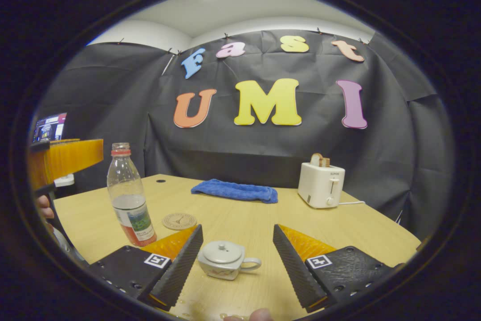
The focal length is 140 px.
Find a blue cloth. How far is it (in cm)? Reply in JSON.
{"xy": [242, 192], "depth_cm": 57.8}
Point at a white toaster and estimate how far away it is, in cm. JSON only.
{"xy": [321, 181], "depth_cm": 42.3}
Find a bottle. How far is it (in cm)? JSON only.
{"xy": [125, 188], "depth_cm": 16.0}
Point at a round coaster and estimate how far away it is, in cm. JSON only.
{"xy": [177, 221], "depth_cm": 32.5}
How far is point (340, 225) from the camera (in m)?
0.299
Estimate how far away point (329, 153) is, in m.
0.598
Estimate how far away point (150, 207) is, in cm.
38.3
